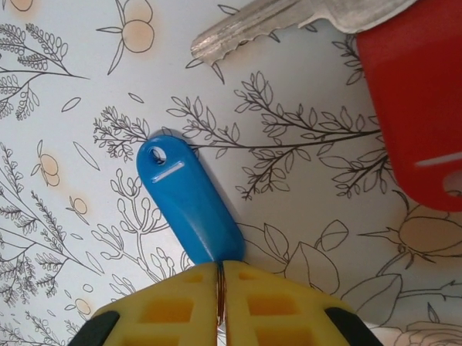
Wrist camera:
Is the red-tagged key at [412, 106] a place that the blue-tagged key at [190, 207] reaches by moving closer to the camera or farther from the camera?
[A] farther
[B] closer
B
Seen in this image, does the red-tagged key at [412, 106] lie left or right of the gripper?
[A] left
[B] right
B
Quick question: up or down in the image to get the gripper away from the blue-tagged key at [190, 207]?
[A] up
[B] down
B
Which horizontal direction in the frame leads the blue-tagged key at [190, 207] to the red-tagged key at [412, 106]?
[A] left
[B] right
B
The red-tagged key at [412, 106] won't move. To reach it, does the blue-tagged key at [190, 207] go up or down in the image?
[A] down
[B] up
B
